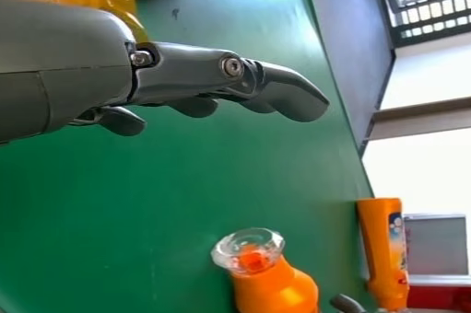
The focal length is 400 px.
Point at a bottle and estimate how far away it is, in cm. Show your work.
Position in the image: (379, 211)
Edges: (368, 262), (405, 257)
Span in pixels = √((405 - 368)² + (262 - 257)²) = 37 px
Physical span ≈ 5.3 cm
Distance = focal length × physical span / span in pixels = 400 × 5.3 / 37 = 57.3 cm
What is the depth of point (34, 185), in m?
0.21
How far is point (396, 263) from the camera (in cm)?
55.6
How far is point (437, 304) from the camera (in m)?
1.05
